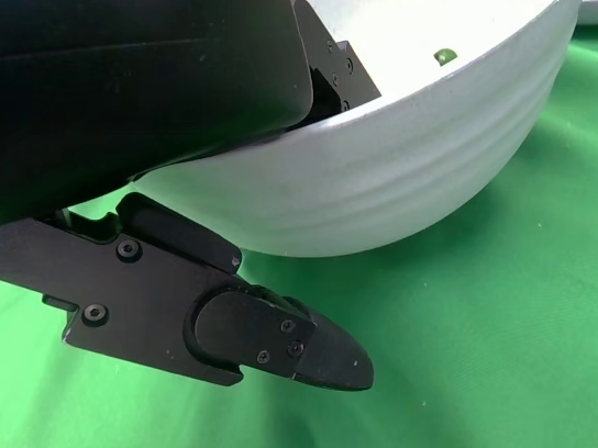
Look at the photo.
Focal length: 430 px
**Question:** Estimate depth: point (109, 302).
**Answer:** Looks like 3.8 in.

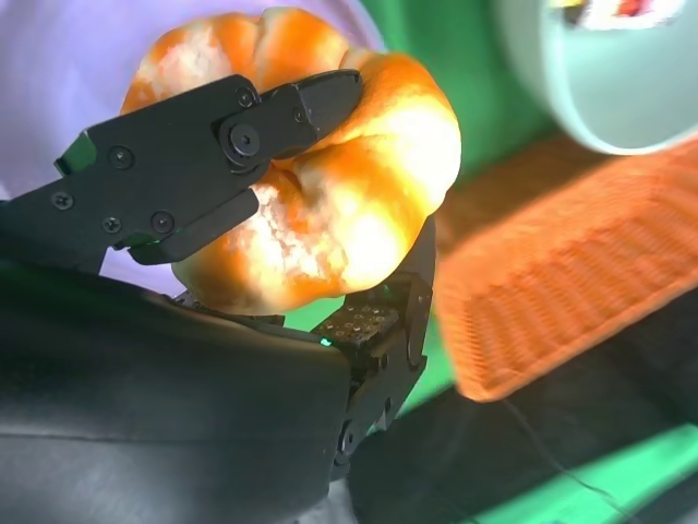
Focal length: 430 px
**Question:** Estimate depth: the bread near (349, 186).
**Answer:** Looks like 3.6 in.

